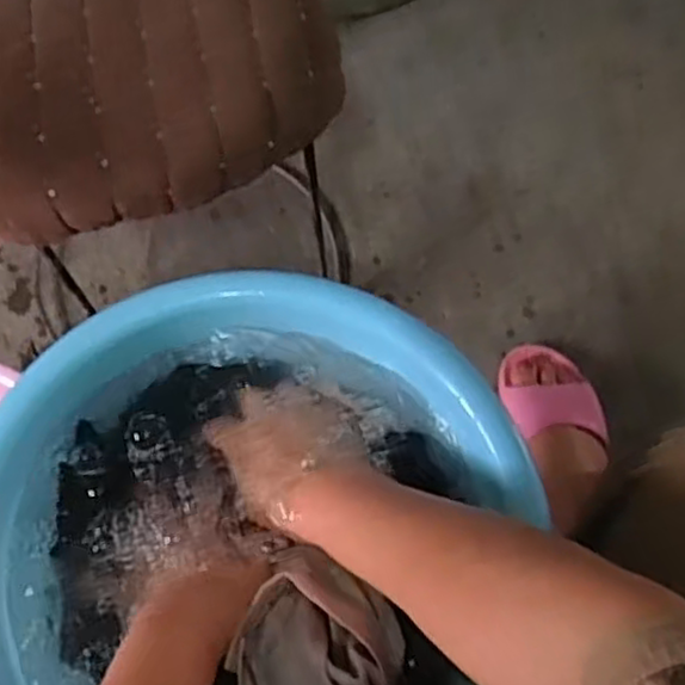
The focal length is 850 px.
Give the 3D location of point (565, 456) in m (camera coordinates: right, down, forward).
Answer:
(0.222, 0.115, 0.856)

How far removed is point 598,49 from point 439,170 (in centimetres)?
24.3

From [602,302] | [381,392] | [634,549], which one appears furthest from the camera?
[602,302]

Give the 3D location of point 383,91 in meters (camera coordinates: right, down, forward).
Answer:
(0.049, -0.307, 1.047)

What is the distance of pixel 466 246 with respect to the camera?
102.2 cm

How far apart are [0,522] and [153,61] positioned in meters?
0.313

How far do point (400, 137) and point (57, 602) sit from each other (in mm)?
713

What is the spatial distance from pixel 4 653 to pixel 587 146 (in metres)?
0.847

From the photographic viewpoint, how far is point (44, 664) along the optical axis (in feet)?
1.624

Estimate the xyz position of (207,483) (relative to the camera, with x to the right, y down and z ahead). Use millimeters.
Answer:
(-88, 91, 538)

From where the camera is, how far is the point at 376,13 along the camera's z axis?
3.703ft

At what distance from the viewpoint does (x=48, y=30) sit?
0.569 metres

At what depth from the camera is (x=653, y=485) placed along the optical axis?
480mm

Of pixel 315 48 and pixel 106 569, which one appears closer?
pixel 106 569

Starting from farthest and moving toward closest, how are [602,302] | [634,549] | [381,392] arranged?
1. [602,302]
2. [381,392]
3. [634,549]

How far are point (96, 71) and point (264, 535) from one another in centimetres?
32.3

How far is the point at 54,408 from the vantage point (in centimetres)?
52.5

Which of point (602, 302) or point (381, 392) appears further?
point (602, 302)

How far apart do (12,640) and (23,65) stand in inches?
14.52

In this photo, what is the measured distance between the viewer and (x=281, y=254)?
1016 mm

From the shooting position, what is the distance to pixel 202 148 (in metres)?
0.544

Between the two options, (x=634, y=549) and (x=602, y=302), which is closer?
(x=634, y=549)

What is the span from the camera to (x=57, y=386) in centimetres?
52.3
